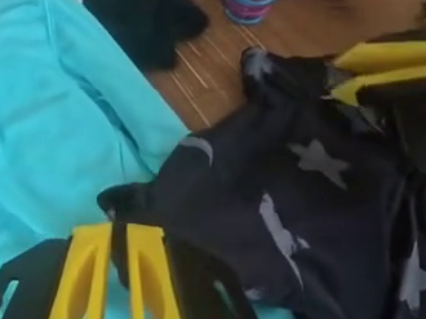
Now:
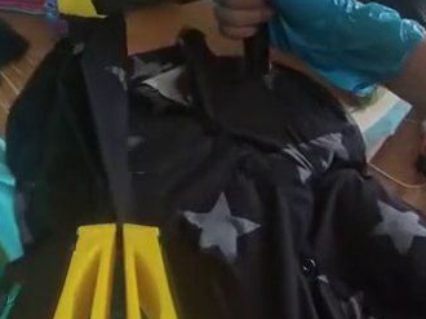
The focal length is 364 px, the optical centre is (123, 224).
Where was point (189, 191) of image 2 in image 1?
[387, 236]
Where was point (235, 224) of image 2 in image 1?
[421, 277]
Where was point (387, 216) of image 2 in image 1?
out of view
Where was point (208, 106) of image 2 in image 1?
[403, 139]
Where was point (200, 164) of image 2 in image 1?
[398, 207]
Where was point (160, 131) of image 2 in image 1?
[363, 160]
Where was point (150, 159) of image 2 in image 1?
[356, 194]
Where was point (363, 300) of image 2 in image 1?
out of view
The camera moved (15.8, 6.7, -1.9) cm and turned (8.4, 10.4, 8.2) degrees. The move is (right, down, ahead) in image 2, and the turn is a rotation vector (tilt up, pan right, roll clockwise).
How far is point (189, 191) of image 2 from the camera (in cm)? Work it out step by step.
Same point in image 1: (387, 236)
Lens distortion: too large to triangulate
Estimated depth ≈ 41.0 cm
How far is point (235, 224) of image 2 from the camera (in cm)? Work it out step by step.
Same point in image 1: (421, 277)
Lens distortion: too large to triangulate
Estimated depth ≈ 39.4 cm
